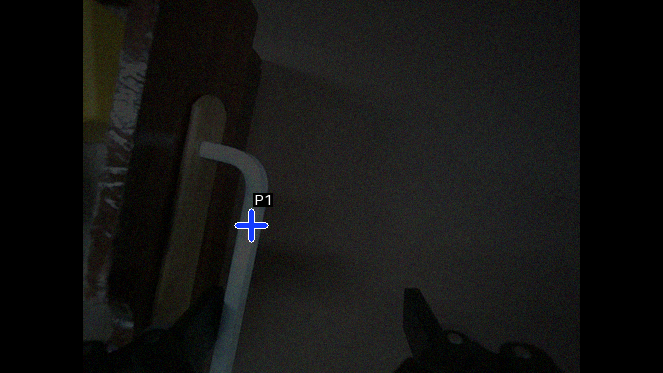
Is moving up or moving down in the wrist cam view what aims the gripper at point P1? Up
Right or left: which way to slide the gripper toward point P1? Left
